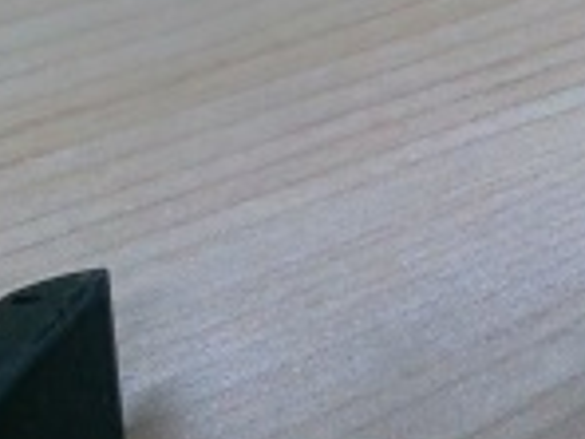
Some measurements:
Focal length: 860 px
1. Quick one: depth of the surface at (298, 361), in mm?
110 millimeters
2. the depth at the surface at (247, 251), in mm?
119 millimeters
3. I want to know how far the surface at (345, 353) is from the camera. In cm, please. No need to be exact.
11 centimeters
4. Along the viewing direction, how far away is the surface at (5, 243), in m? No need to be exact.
0.12 meters
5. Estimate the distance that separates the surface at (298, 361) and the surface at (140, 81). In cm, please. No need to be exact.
5 centimeters
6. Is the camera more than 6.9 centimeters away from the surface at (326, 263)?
yes
